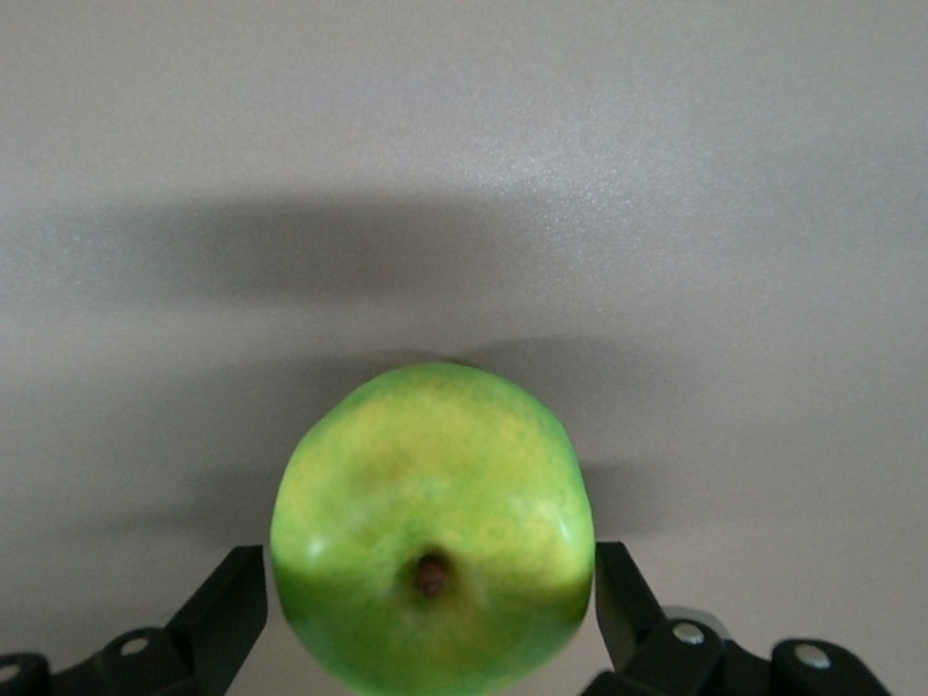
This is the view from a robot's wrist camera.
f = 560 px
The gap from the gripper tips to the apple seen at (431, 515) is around 51 mm.
